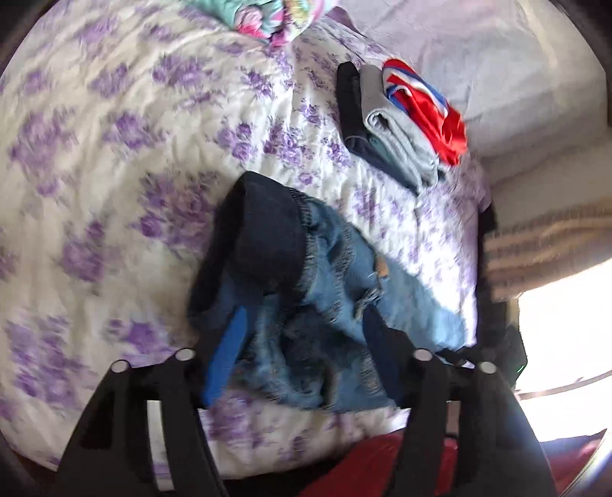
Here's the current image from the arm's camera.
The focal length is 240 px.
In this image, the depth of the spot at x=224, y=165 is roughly 7.2 inches.
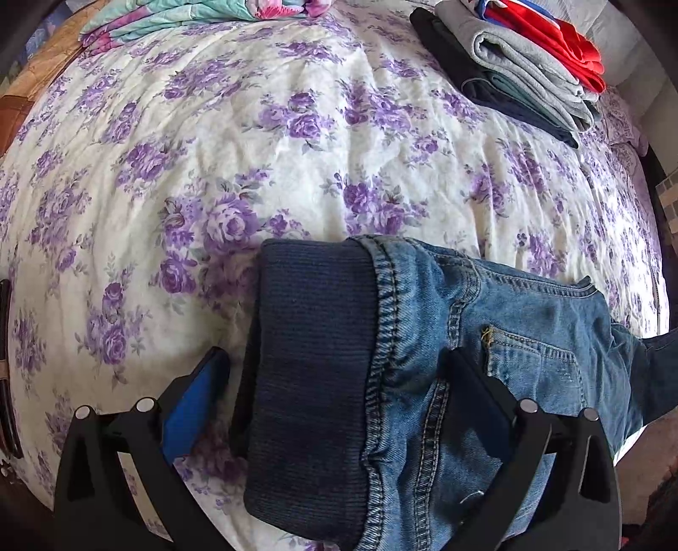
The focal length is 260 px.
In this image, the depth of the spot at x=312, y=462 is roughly 2.8 inches.
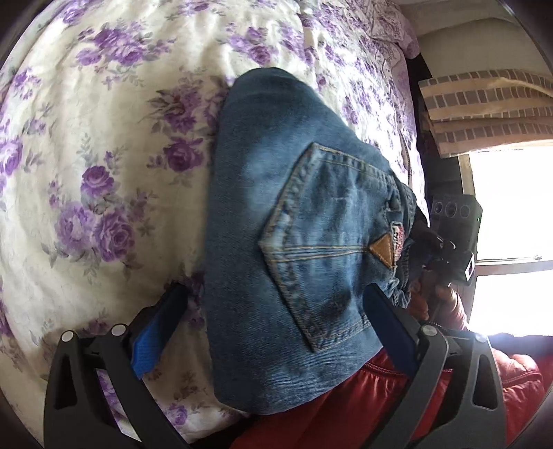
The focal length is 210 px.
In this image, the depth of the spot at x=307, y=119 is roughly 3.5 inches.
